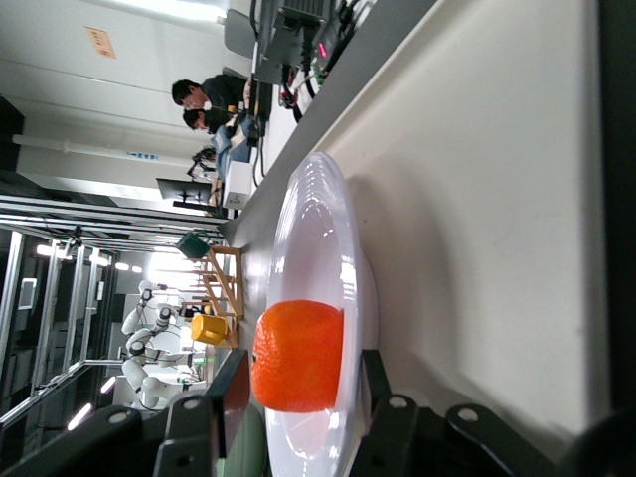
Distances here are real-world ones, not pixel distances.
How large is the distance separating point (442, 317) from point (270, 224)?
491 millimetres

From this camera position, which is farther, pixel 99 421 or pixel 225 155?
pixel 225 155

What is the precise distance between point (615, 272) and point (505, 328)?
1.48 inches

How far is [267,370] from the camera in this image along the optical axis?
8.28 inches

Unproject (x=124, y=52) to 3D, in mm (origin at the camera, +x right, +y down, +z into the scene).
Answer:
(-1748, -1674, 3393)

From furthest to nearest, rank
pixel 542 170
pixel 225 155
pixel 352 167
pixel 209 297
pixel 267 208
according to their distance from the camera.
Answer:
pixel 225 155, pixel 209 297, pixel 267 208, pixel 352 167, pixel 542 170

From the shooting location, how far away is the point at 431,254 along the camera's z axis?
171mm

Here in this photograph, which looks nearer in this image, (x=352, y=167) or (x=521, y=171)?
(x=521, y=171)

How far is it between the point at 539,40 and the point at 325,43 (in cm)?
29.7

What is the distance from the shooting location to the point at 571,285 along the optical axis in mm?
102

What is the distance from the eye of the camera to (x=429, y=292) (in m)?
0.17

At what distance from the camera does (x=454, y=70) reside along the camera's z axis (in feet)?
0.55

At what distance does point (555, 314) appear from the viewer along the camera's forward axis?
106 mm

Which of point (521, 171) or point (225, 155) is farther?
point (225, 155)

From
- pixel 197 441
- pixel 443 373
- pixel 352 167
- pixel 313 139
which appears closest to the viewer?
pixel 197 441

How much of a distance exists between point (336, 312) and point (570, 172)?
15.1 centimetres

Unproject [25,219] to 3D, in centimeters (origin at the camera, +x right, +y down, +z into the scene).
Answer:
(-131.1, -9.3, 168.8)

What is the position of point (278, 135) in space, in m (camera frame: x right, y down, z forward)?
(-0.078, -0.192, 0.706)

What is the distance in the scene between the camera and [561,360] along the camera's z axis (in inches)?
4.05

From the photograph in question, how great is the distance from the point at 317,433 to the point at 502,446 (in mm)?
167

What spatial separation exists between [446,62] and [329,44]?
9.05 inches

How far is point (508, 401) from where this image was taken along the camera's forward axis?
119mm

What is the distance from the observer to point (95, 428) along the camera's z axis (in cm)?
10.5
